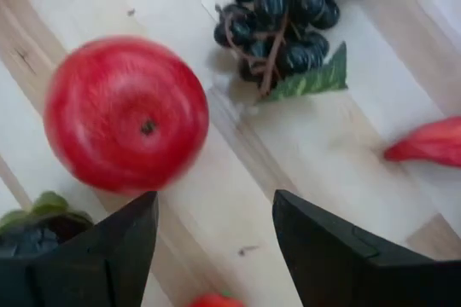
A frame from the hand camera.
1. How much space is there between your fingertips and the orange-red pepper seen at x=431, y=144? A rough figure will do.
148mm
